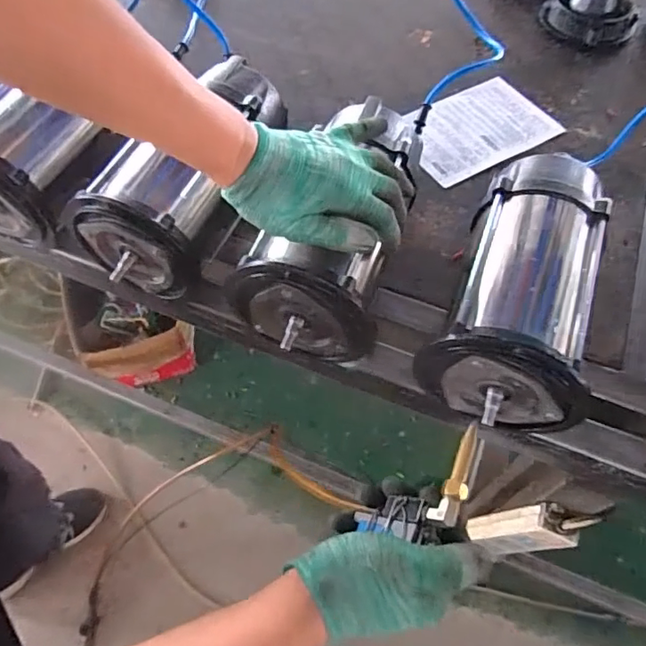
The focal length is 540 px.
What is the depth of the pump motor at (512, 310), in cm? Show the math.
Opposite edges: (528, 155), (498, 428)
True size ≈ 25.5 cm
Apparent size = √((528 - 498)² + (428 - 155)²) = 275 px
Depth = focal length · true size / apparent size = 540 · 25.5 / 275 = 50.1 cm
